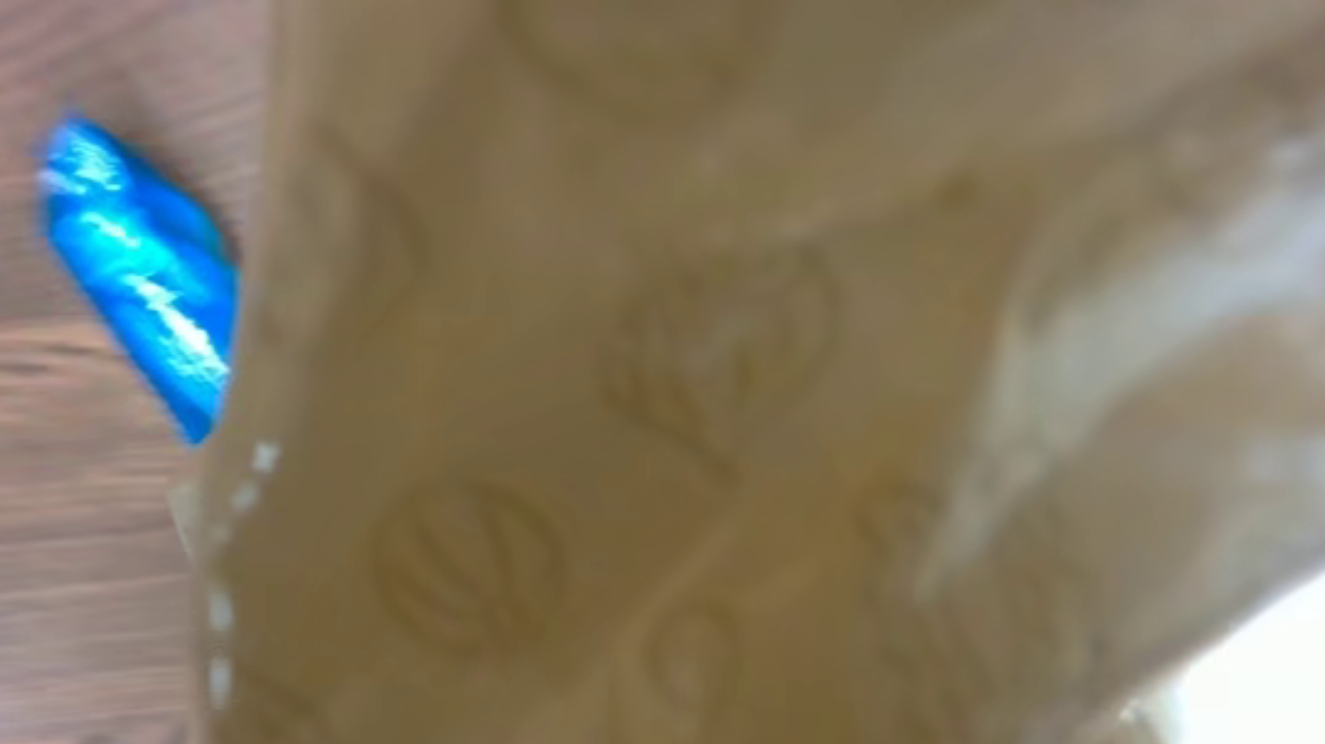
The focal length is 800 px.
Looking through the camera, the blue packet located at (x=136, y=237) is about 22.2 cm away.
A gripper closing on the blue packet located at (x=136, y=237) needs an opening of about 4.1 cm.
